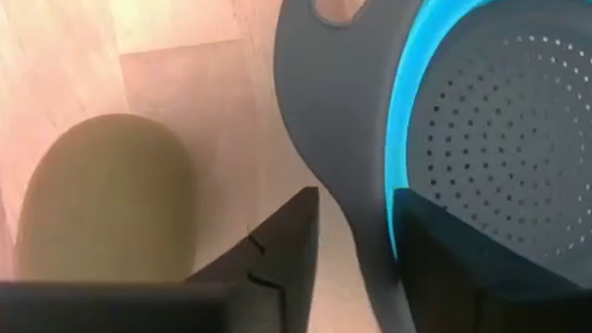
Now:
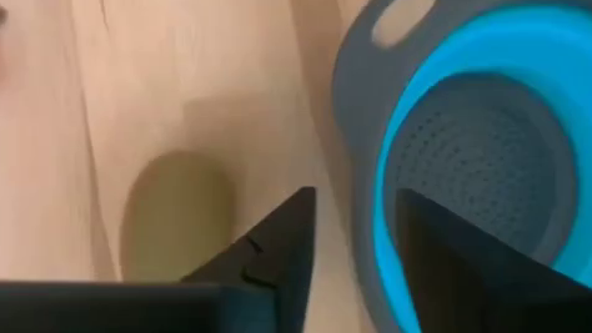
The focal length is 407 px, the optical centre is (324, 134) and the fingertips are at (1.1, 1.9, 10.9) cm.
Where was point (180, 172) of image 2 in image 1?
[116, 141]
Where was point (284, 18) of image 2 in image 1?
out of view
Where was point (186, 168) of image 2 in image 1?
[125, 136]
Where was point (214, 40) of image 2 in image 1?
out of view
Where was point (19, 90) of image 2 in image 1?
out of view
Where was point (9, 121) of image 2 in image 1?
out of view
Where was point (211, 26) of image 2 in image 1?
out of view
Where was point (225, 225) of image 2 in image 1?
[183, 216]
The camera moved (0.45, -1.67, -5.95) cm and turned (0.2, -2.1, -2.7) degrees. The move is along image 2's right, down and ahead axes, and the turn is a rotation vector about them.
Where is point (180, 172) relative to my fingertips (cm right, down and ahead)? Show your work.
Same point in image 1: (116, 141)
Lens distortion: small
Corrected for the turn = (116, 141) rotated by (-0.2, 2.1, 2.7) degrees = (134, 133)
Parallax in x = 134 − 180 = -46 px
Pixels from centre = 134 − 324 = -190 px
Depth = (focal length × move right − pixels from centre × move ahead) ÷ parallax = (407 × 0.45 − (-190) × (-5.95)) ÷ (-46) = (183.15 − 1130.5) ÷ (-46) = -947.35 ÷ (-46) = 20.6 cm
Right of the camera = (x − centre x) × depth ÷ focal length = (180 − 324) × 20.6 ÷ 407 = -7.3 cm
Down from the camera = (y − centre y) × depth ÷ focal length = (172 − 134) × 20.6 ÷ 407 = 1.9 cm
Offset = (right, down, depth) − fingertips = (-7.3, 1.9, 20.6) − (1.1, 1.9, 10.9) = (-8.4, 0.0, 9.7) cm
Between the fingers? no
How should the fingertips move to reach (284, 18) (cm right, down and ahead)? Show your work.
Same point in image 1: out of view, so can't triangulate
Depth ≈ 22.7 cm
Right of the camera = (x − centre x) × depth ÷ focal length = (284 − 324) × 22.7 ÷ 407 = -2.2 cm
Down from the camera = (y − centre y) × depth ÷ focal length = (18 − 134) × 22.7 ÷ 407 = -6.5 cm
Offset = (right, down, depth) − fingertips = (-2.2, -6.5, 22.7) − (1.1, 1.9, 10.9) = (-3.3, -8.4, 11.8) cm
Between the fingers? no
